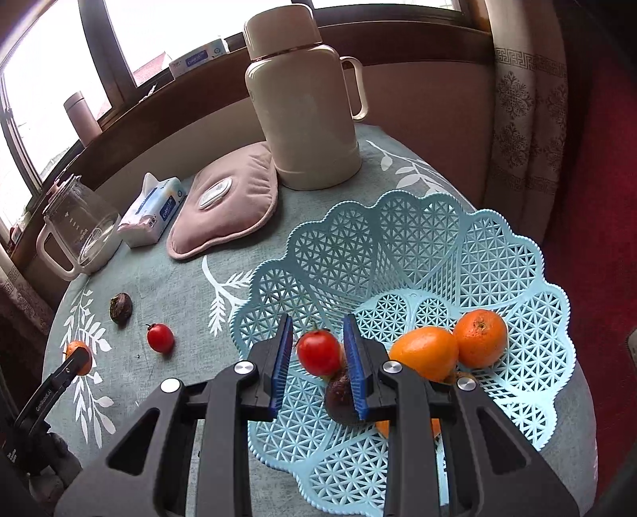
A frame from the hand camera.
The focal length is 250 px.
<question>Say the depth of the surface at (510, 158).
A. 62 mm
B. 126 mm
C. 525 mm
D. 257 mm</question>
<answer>C</answer>
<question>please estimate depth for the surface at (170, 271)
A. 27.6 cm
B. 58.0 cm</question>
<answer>A</answer>
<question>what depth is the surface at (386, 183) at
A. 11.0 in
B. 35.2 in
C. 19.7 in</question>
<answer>A</answer>
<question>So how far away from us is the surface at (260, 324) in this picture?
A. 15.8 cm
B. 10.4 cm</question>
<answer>A</answer>
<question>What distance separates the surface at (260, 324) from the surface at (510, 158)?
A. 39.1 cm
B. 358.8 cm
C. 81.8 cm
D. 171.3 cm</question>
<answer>C</answer>
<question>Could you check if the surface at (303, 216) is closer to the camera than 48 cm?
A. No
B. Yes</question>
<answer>B</answer>
